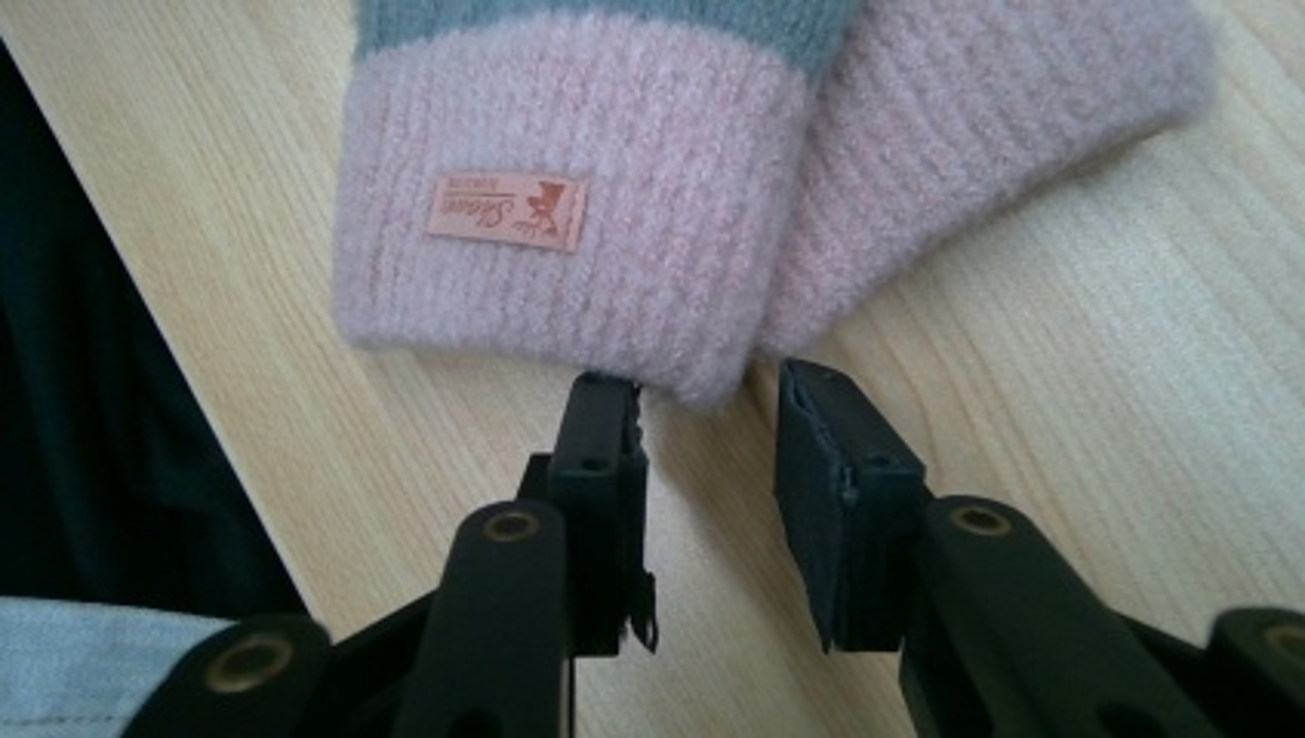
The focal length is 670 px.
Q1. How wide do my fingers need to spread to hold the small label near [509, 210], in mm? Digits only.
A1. 11

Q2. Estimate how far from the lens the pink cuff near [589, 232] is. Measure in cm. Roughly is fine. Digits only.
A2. 10

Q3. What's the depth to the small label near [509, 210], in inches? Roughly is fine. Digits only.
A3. 4

